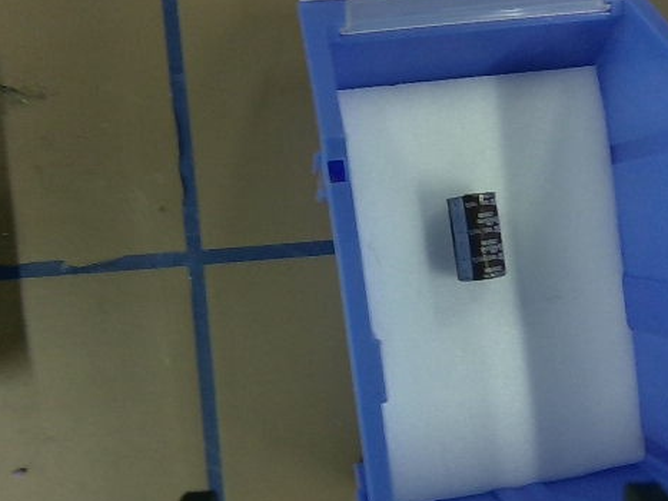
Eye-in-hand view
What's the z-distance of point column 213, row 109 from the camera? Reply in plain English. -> About 43.4 centimeters from the camera.
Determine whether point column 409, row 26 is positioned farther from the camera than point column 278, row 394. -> no
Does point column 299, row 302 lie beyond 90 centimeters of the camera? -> no
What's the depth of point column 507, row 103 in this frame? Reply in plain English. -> The depth is 41.8 centimeters.
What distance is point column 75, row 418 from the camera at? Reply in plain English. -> Close to 43.7 centimeters.
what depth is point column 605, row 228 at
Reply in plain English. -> I'd say 42.1 centimeters.
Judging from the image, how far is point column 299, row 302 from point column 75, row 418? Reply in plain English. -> About 16.2 centimeters apart.
